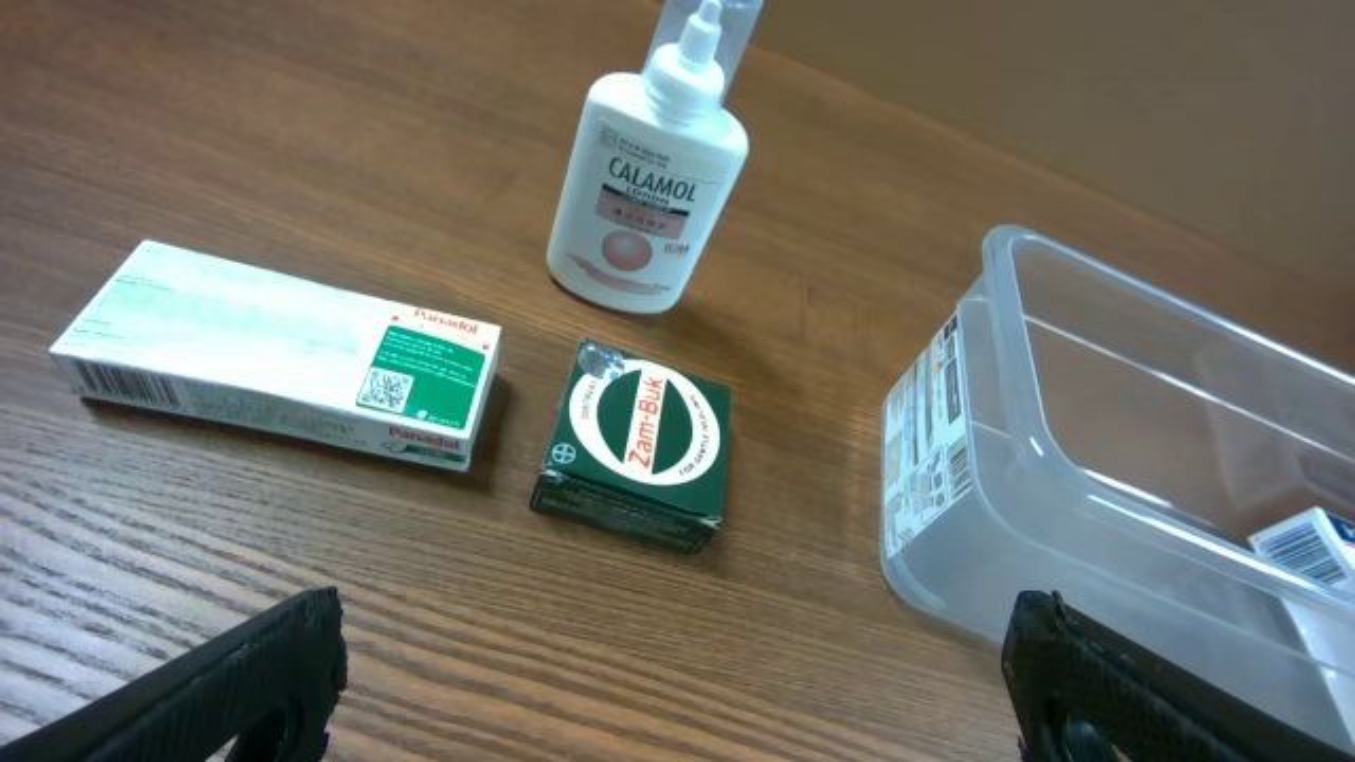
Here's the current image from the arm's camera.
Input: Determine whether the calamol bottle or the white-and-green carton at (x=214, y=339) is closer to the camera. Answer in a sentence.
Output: Between the calamol bottle and the white-and-green carton at (x=214, y=339), the one that comes first in depth is the white-and-green carton.
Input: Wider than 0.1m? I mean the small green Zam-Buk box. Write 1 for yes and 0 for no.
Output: 0
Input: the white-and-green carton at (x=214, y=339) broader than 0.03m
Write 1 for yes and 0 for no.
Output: 1
